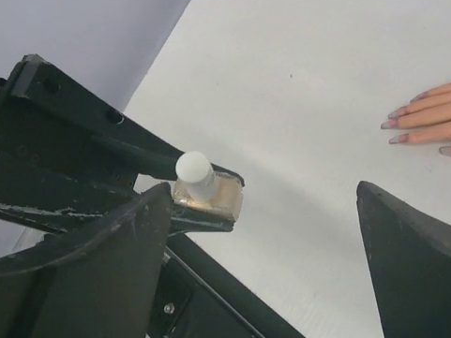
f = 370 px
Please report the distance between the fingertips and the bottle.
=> 4.2cm.
